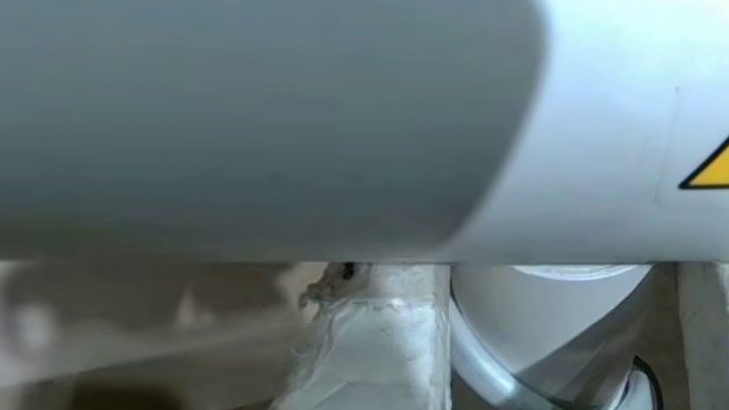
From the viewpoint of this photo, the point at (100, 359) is 18.1 in away.
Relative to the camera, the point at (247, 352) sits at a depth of 19.2 in.
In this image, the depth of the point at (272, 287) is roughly 19.4 in.
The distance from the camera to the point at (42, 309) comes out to 17.6 in.
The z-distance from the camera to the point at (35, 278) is 17.5 in.
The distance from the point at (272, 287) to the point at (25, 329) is 5.2 in.
